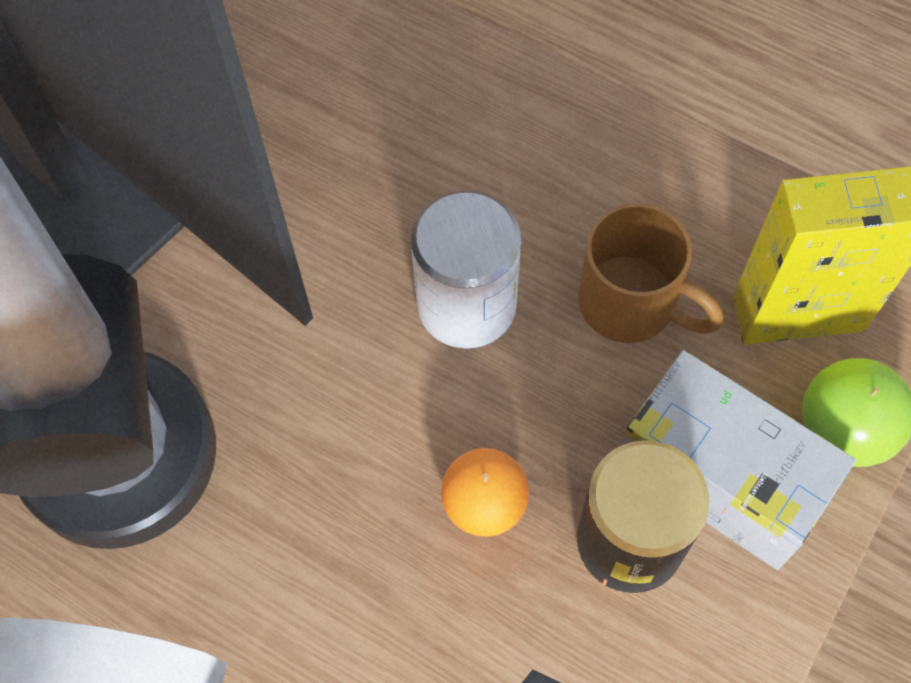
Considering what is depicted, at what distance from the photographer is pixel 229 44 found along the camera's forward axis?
570mm

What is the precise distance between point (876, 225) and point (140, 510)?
0.512 m

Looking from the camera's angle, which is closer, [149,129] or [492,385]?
[149,129]

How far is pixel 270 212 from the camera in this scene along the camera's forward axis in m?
0.704

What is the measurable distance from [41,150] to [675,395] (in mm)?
486

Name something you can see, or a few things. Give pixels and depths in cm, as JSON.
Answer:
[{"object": "can", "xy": [466, 268], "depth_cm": 83.7}]

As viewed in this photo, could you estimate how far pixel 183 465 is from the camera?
0.864 metres

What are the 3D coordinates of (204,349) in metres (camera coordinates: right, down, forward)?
(-0.186, 0.006, 0.936)

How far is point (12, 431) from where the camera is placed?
2.300 ft

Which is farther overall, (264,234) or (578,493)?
(578,493)

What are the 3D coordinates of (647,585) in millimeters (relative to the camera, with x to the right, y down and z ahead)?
(127, 161, 835)

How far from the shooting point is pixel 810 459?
81.8 cm

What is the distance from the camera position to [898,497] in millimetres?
1650

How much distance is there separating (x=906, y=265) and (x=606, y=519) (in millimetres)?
268

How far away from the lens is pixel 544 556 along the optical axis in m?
0.870

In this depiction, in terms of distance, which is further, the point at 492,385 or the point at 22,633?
the point at 492,385

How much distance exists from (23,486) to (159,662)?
0.273 meters

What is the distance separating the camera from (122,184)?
0.982 metres
